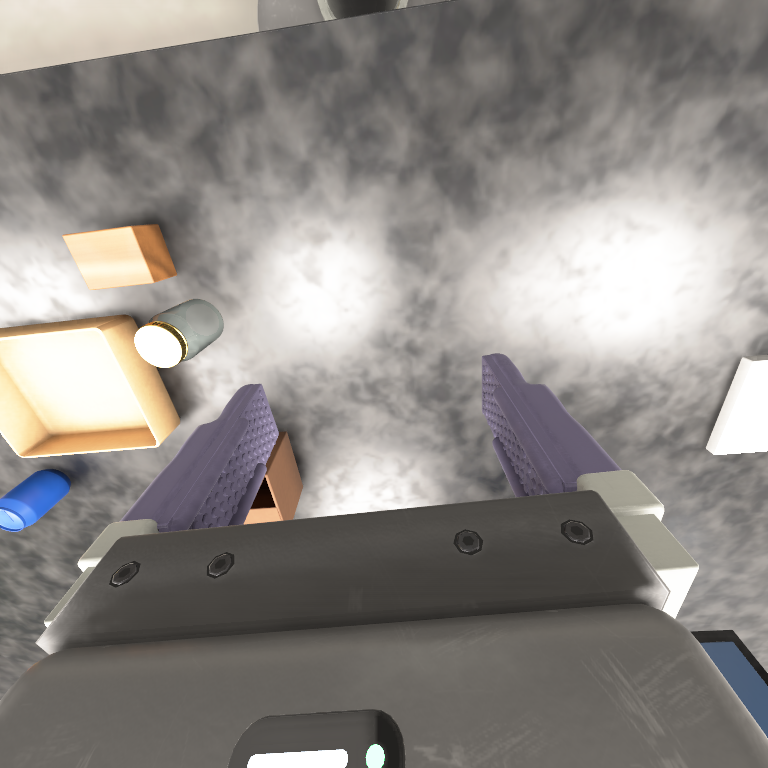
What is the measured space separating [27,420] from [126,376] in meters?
0.23

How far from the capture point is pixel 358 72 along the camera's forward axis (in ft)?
1.12

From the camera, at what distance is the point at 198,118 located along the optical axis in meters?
0.36

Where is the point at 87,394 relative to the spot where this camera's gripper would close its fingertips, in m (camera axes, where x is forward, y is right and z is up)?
(0.360, -0.441, -0.010)

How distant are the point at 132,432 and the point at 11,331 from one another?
0.19 m

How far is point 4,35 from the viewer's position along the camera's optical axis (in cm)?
95.2

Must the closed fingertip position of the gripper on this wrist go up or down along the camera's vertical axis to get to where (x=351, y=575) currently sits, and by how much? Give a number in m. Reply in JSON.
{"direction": "down", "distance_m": 0.025}

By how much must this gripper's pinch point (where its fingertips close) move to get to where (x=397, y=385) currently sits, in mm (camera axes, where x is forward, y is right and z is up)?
(350, 24, 4)

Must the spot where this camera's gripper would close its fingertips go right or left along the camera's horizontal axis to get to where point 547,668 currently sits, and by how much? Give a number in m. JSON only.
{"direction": "right", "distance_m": 0.024}

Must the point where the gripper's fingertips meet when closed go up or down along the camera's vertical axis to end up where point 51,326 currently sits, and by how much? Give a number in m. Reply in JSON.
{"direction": "up", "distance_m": 0.079}

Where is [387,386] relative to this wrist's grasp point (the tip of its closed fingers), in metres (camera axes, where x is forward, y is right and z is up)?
(0.351, 0.009, 0.002)

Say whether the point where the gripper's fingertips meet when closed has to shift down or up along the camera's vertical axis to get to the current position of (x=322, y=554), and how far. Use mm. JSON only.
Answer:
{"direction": "down", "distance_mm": 24}

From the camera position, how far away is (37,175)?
1.269ft

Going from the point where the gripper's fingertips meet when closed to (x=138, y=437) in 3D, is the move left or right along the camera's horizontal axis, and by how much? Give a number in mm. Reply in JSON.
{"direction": "left", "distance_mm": 363}

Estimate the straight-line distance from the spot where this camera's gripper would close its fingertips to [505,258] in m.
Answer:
0.35

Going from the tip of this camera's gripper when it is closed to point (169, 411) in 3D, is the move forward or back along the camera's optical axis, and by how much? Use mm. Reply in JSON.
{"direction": "forward", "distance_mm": 358}

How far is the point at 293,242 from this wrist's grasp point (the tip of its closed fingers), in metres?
0.33

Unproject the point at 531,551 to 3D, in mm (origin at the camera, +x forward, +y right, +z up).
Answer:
(54, 24, -27)

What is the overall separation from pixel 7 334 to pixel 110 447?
0.18 meters

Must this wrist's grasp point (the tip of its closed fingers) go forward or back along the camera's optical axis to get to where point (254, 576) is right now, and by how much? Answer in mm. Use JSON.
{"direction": "back", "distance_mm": 96}
